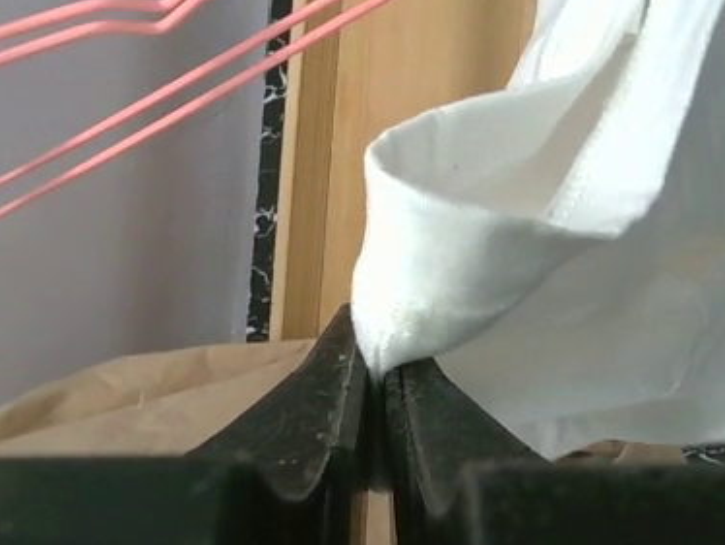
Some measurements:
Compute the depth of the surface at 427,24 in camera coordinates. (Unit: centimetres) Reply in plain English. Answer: Roughly 61.7 cm.
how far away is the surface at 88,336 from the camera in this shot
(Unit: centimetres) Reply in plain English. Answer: Depth: 66.1 cm.
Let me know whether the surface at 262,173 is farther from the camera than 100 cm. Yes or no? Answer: No
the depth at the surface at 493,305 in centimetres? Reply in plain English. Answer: Estimated at 11.8 cm.
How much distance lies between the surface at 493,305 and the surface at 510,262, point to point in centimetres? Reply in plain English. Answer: That's roughly 0.8 cm.
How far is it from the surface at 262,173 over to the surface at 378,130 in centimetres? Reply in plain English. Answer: Looks like 15.4 cm.
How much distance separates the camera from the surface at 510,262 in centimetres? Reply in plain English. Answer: Approximately 11.3 cm.
